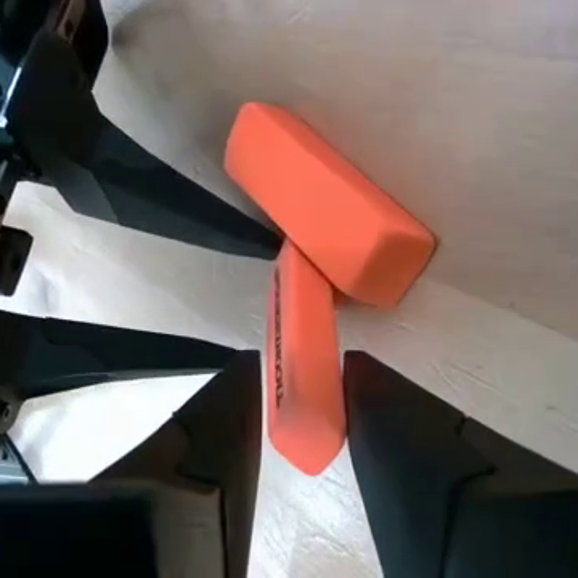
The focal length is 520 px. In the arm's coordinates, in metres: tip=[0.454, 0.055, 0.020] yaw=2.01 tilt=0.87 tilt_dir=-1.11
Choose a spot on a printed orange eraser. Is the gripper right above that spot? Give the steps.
Printed orange eraser: pixel (294, 378)
Where the gripper would land: (310, 377)
Offset right in the image ≈ 0.000 m
Offset up in the image ≈ 0.002 m
Image right, in the arm's axes = (cos(yaw), sin(yaw)) = (cos(2.01), sin(2.01)) = (-0.425, 0.905)
Image up, in the arm's axes = (-sin(yaw), cos(yaw)) = (-0.905, -0.425)
Move = offset right × image right + offset up × image up = 0.000 × (-0.425, 0.905) + 0.002 × (-0.905, -0.425) = (-0.002, -0.001) m
Goal = tip + move = (0.454, 0.055) + (-0.002, -0.001) = (0.452, 0.054) m
Distance to move = √((-0.002)² + (-0.001)²) = 0.002 m
Lined up (within 0.02 m)? 0.002 < 0.02, so yes
